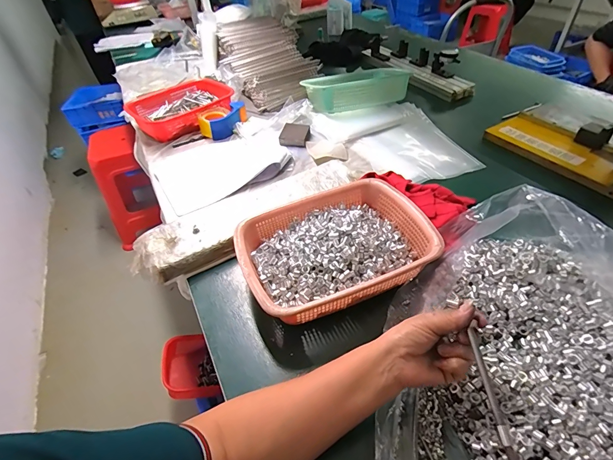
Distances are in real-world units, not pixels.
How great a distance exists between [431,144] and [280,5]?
1.05m

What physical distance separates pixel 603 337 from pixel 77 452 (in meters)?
0.57

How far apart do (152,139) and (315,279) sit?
67.4 cm

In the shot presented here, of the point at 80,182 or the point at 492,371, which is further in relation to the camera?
the point at 80,182

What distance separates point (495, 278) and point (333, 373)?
0.30 metres

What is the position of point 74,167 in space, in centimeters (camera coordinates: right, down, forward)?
(-143.2, -38.5, 211.5)

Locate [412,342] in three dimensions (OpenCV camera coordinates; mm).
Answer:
(116, 123, 375)

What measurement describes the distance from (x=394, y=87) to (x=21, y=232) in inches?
60.93

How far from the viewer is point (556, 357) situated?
1.422ft

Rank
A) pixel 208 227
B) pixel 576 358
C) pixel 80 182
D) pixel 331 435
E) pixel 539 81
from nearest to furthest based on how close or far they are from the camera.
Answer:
pixel 331 435
pixel 576 358
pixel 208 227
pixel 539 81
pixel 80 182

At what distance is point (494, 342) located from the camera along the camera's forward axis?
1.524 feet

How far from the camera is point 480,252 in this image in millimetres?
553

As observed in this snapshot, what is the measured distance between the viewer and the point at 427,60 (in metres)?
1.14

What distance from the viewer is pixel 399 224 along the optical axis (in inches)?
23.79

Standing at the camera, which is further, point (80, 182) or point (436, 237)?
point (80, 182)

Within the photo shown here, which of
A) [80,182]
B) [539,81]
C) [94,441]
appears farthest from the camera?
[80,182]

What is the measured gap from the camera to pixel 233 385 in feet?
1.48

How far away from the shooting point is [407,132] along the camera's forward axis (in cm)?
88.4

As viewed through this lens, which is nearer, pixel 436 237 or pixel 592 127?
pixel 436 237

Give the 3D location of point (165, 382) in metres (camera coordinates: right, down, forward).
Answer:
(-0.397, 0.428, 0.962)

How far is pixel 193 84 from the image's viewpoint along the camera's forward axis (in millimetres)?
1076

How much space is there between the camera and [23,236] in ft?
4.70

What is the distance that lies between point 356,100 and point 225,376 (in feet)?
2.49
